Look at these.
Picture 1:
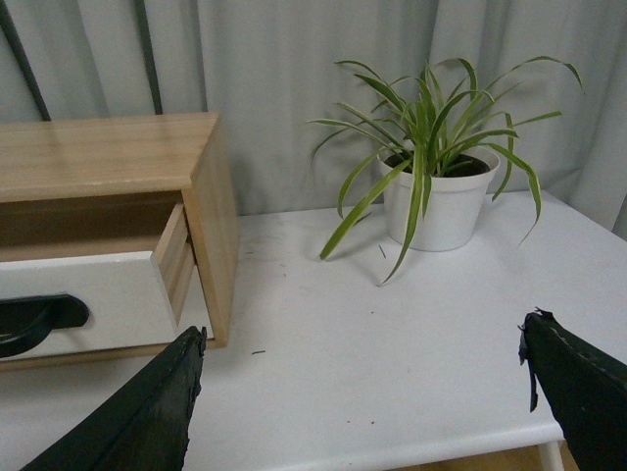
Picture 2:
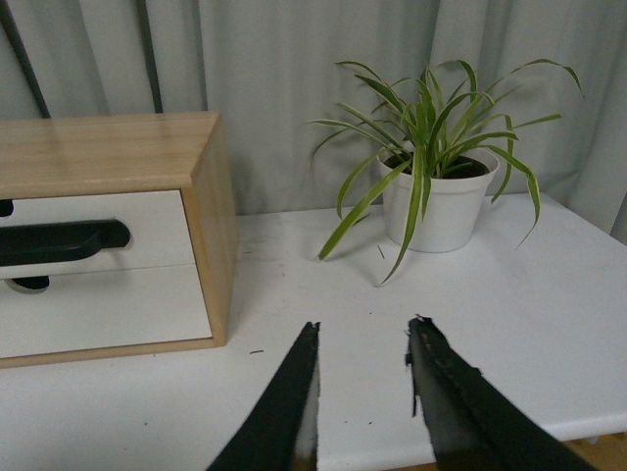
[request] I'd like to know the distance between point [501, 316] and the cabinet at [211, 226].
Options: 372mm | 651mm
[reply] 372mm
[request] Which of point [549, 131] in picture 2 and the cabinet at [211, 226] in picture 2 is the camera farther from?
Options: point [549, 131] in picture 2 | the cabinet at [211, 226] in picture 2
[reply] point [549, 131] in picture 2
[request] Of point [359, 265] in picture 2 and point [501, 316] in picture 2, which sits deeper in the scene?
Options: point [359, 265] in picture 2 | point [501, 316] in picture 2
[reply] point [359, 265] in picture 2
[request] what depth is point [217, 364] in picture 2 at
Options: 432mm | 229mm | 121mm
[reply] 432mm
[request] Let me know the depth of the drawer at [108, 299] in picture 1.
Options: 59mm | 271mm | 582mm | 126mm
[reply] 271mm
